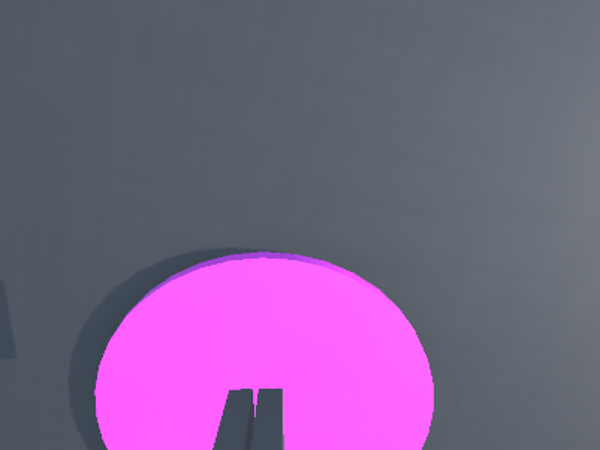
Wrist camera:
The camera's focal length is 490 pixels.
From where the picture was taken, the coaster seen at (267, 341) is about 13.2cm away.
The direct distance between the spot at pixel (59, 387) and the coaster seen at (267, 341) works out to 6.2cm.
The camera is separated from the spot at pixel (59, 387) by 14.1cm.
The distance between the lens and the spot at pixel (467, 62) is 11.2cm.
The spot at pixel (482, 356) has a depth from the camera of 13.9cm.
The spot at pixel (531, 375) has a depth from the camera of 14.2cm.
